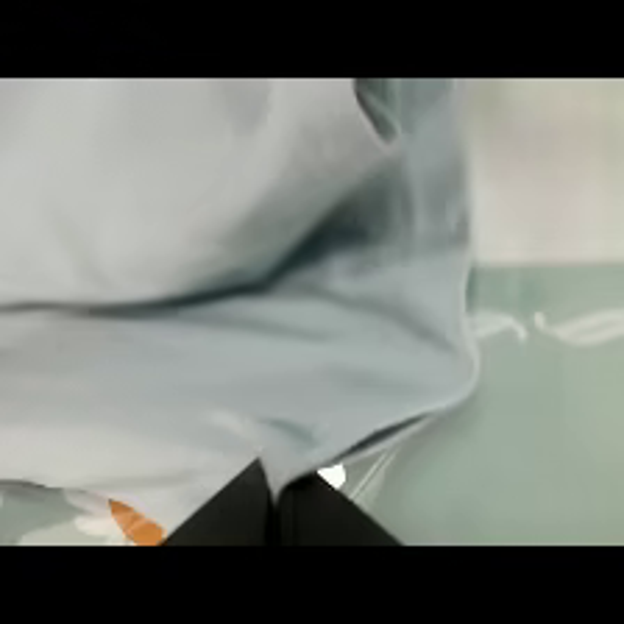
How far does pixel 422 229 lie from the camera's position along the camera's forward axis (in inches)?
8.34

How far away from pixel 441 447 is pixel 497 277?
0.071 metres

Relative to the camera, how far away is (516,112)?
0.602ft

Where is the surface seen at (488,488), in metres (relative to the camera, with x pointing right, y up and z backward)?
(0.081, -0.053, -0.238)

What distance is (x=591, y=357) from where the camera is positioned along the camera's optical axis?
0.658 ft

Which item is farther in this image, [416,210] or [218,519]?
[416,210]

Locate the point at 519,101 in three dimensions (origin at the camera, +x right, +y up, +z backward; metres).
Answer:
(0.071, 0.070, -0.182)

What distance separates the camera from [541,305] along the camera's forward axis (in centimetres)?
20.2

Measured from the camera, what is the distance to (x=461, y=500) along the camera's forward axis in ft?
0.810

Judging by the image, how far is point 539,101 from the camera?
0.179m

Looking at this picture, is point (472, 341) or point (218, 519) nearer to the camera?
point (218, 519)

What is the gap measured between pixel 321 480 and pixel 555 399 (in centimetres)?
9.2

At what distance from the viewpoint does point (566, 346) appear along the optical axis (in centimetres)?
20.3

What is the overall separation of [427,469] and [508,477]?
0.098ft

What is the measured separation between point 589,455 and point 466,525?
0.058 metres

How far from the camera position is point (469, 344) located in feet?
0.715

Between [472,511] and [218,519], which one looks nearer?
[218,519]

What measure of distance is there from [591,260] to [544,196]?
2.4 cm

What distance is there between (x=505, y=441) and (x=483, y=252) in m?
0.070

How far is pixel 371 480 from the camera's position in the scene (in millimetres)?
265

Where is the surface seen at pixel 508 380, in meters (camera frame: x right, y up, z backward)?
(0.081, -0.011, -0.217)
